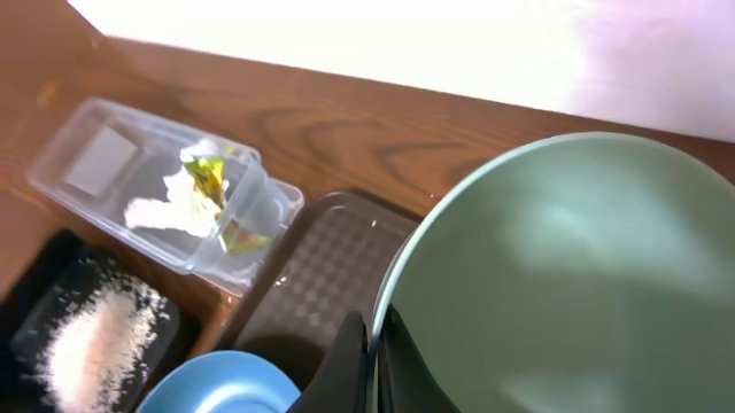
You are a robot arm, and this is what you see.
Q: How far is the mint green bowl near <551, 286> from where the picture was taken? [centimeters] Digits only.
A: 13.6
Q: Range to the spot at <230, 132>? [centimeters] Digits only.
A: 54.1
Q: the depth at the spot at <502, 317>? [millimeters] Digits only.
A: 135
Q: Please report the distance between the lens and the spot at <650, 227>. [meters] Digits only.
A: 0.124
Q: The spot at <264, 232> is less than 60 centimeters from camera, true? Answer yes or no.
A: yes
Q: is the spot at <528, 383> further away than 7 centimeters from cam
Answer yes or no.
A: yes
